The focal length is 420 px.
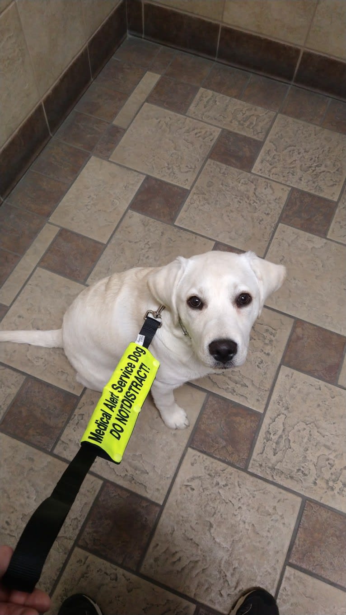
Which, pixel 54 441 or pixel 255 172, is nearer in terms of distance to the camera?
pixel 54 441

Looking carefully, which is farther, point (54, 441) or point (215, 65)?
point (215, 65)

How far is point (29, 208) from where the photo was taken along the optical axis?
268cm

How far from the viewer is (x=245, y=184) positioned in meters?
2.80

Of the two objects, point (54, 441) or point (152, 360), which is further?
point (54, 441)

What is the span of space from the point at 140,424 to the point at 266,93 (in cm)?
258

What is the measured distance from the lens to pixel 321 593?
1821mm

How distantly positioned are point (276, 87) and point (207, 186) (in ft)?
3.64

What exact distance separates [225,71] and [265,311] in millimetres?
2041

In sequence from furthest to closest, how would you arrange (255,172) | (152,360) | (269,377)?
(255,172), (269,377), (152,360)

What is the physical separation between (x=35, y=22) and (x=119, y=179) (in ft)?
3.15

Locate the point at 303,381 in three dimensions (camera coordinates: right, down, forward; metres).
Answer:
(0.69, 0.39, 2.23)

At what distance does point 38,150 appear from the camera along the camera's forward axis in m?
2.86

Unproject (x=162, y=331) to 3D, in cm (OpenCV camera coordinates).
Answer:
(-4, 9, 159)

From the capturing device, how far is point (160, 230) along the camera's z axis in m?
2.62

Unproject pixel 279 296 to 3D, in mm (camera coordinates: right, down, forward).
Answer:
(609, -63, 2420)

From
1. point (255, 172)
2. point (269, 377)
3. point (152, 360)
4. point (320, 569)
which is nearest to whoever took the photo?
point (152, 360)

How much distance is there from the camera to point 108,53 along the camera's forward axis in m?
3.22

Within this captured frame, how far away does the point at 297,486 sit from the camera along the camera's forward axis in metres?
2.00

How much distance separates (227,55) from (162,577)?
3.43 m

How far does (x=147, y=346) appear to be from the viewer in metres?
1.44

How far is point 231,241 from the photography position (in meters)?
2.60

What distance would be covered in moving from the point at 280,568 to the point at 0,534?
1.25 m
